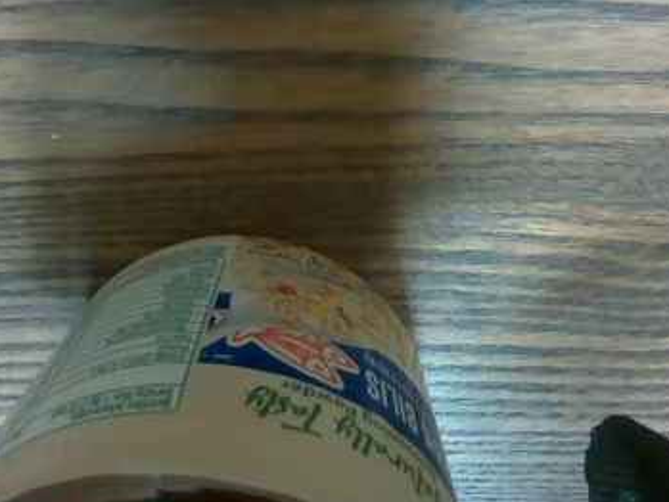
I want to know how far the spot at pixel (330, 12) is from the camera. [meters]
0.095 meters.
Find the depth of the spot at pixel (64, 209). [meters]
0.108 meters.
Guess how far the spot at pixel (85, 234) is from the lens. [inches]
4.3 inches.
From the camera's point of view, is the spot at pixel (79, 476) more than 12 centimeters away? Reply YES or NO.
NO.
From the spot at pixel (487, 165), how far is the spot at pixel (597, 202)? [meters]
0.021 meters.
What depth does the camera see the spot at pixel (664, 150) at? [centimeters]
10.6 centimeters.
